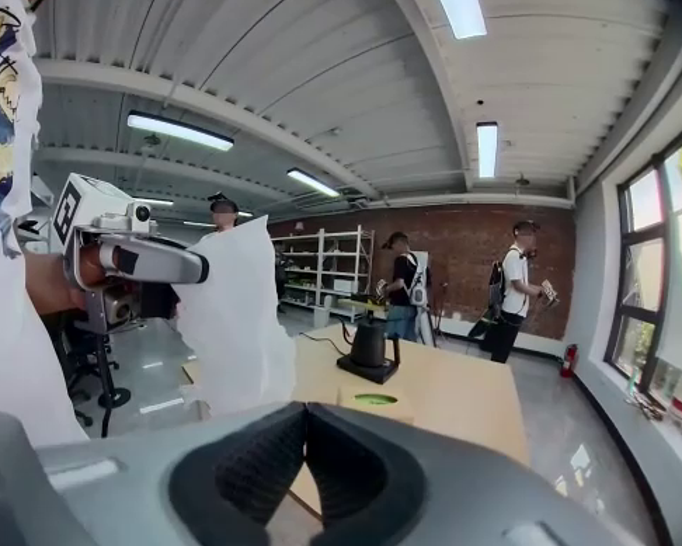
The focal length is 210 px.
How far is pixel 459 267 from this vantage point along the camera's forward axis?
3748mm

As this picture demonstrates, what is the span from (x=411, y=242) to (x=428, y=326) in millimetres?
2487

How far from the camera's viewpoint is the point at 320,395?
1.856 feet

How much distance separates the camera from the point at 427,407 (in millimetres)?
542

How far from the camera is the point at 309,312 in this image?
4.757 meters

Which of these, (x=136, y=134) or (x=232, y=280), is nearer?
(x=232, y=280)

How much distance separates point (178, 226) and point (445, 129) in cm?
618.0

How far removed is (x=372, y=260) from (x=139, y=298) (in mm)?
4614

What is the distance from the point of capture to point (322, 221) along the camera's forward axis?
532.2 cm

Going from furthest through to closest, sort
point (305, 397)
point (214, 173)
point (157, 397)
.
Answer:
1. point (214, 173)
2. point (157, 397)
3. point (305, 397)

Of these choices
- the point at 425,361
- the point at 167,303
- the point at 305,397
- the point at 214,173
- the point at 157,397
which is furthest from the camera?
the point at 214,173

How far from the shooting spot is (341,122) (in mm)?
2345

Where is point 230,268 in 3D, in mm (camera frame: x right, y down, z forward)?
(-82, -5, 145)

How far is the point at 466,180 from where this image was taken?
122.51 inches

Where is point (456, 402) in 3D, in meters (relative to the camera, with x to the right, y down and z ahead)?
(0.382, 0.394, 0.570)

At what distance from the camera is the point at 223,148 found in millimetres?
2113

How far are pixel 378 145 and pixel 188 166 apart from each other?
319.5cm

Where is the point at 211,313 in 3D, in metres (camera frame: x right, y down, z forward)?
(-0.105, 0.032, 0.149)

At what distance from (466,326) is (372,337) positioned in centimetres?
368.2

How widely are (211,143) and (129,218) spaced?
2619 millimetres

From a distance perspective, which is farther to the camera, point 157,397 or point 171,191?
point 171,191

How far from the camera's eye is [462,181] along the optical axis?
138.58 inches

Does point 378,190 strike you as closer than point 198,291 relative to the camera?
No
